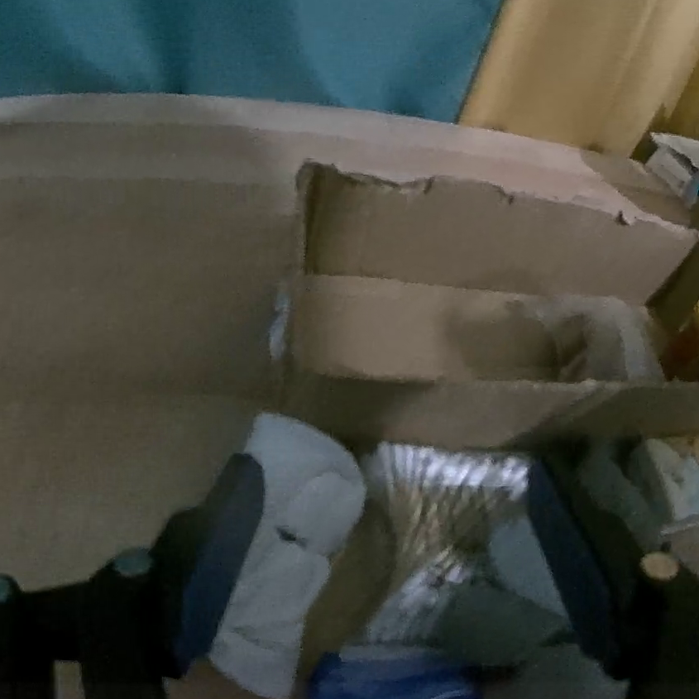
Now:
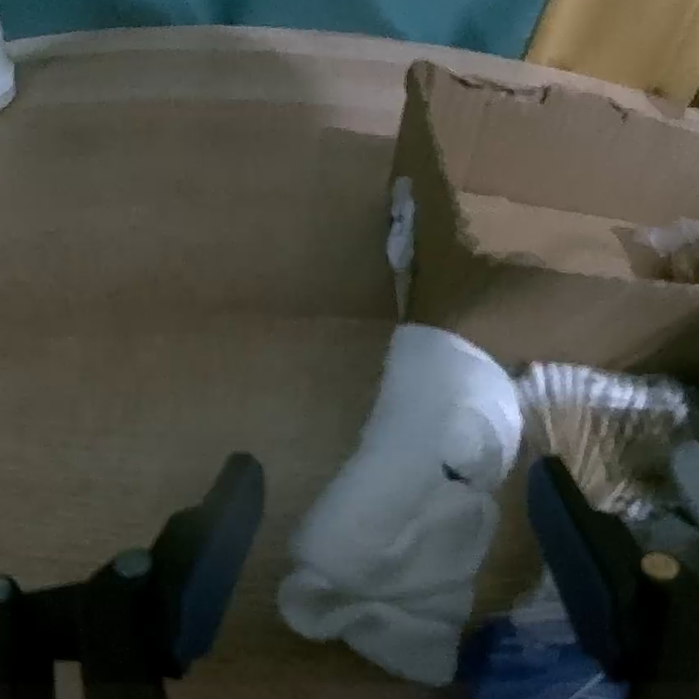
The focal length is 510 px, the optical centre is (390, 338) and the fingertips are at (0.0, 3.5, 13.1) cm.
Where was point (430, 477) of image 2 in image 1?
[270, 539]
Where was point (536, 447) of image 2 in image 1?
[379, 516]
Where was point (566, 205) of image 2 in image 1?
[458, 283]
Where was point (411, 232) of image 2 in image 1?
[285, 328]
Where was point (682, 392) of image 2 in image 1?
[527, 469]
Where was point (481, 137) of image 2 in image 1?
[369, 228]
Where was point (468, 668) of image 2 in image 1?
[302, 691]
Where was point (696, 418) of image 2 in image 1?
[534, 494]
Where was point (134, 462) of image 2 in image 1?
[62, 514]
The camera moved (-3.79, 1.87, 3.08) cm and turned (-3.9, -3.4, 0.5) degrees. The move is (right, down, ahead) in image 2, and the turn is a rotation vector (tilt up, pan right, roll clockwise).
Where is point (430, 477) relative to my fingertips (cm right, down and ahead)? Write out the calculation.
In image 1: (270, 539)
Lens distortion: too large to triangulate
Depth by eye ~ 11.8 cm
Right of the camera = (x - centre x) * depth / focal length = (430 - 390) * 11.8 / 510 = 0.9 cm
Down from the camera = (y - centre y) * depth / focal length = (477 - 338) * 11.8 / 510 = 3.2 cm
From the fingertips = (right, down, depth) - fingertips = (0.9, 3.2, 11.8) - (0.0, 3.5, 13.1) = (0.9, -0.3, -1.3) cm
Between the fingers? yes
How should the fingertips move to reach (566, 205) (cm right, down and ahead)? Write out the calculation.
In image 1: (458, 283)
Lens distortion: too large to triangulate
Depth by eye ~ 25.2 cm
Right of the camera ~ 9.3 cm
Down from the camera ~ -7.0 cm
From the fingertips = (right, down, depth) - fingertips = (9.3, -7.0, 25.2) - (0.0, 3.5, 13.1) = (9.3, -10.5, 12.1) cm
Between the fingers? no
